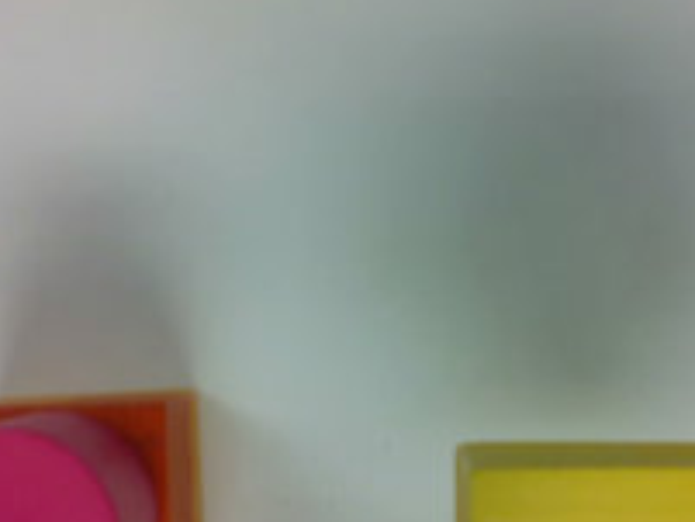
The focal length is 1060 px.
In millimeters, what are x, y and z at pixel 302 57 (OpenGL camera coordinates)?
(-9, 40, -212)

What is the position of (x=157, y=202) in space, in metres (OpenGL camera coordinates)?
(-0.037, 0.012, -0.213)

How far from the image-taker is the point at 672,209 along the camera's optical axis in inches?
8.16

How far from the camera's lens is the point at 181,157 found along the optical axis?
0.698ft

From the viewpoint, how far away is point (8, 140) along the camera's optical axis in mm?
215

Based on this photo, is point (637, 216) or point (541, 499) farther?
point (637, 216)

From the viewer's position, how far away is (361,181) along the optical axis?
211 mm

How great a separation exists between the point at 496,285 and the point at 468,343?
0.042ft

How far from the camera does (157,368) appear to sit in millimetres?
212

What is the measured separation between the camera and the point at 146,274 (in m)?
0.21

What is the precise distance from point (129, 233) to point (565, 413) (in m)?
0.09

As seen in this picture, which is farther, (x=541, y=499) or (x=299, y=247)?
(x=299, y=247)

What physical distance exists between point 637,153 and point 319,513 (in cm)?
9.5

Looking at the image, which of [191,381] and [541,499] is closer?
[541,499]

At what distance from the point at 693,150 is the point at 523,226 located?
36 mm

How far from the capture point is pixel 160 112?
213 millimetres

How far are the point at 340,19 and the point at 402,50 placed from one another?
1.4 cm

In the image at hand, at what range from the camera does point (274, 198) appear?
8.33 inches

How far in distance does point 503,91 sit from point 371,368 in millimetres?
60

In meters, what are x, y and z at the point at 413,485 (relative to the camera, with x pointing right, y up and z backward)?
(0.013, -0.045, -0.209)

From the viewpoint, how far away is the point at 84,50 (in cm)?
21.4
